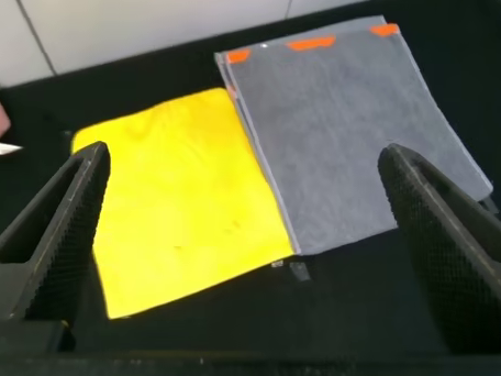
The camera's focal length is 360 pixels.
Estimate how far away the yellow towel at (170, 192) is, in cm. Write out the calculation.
True size ≈ 26.9 cm
Opposite edges: (143, 111), (202, 288)
Apparent size = √((202 − 143)² + (288 − 111)²) = 187 px
Distance = focal length × true size / apparent size = 360 × 26.9 / 187 = 51.8 cm
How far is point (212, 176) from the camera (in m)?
0.519
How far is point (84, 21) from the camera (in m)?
0.471
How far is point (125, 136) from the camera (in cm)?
51.3
